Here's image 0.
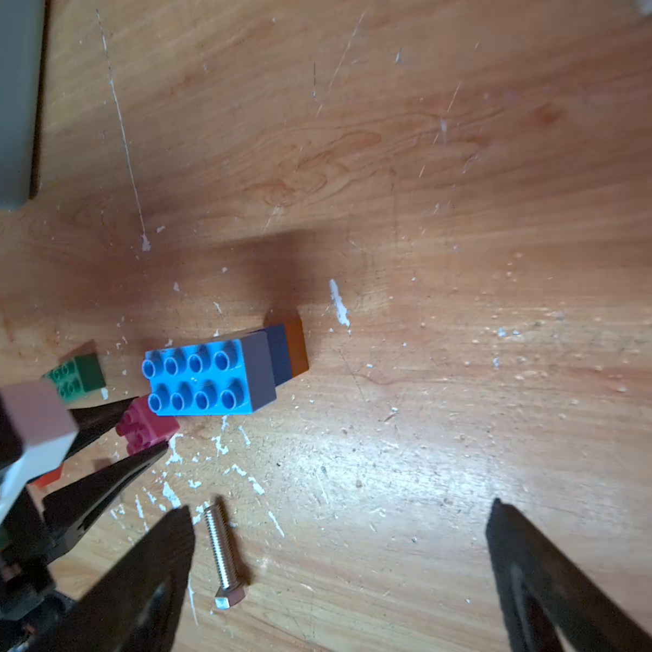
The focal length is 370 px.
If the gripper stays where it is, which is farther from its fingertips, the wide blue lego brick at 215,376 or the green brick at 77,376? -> green brick
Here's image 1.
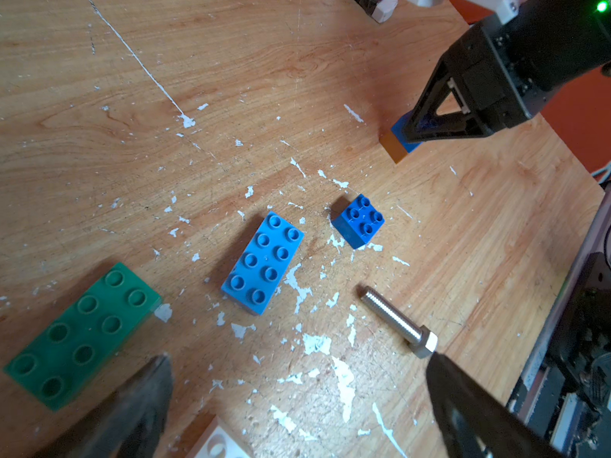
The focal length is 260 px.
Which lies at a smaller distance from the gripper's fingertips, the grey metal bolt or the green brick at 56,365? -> green brick
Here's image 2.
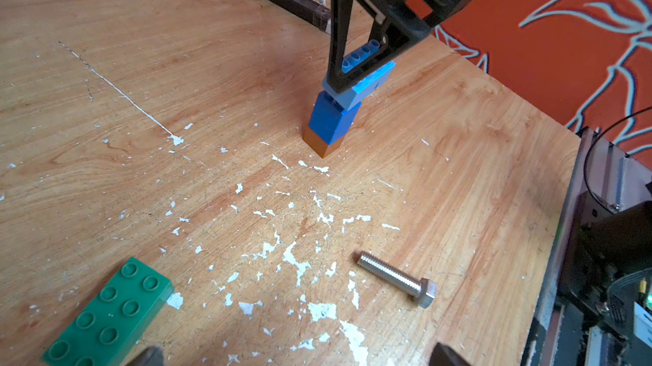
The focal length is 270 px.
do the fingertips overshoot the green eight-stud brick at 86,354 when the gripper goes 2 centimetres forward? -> nope
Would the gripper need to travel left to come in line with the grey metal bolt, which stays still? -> nope
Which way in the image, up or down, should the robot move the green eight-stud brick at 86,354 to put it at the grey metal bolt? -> up
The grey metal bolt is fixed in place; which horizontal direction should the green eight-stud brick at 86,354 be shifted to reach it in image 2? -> right
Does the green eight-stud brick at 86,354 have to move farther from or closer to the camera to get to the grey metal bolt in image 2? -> farther
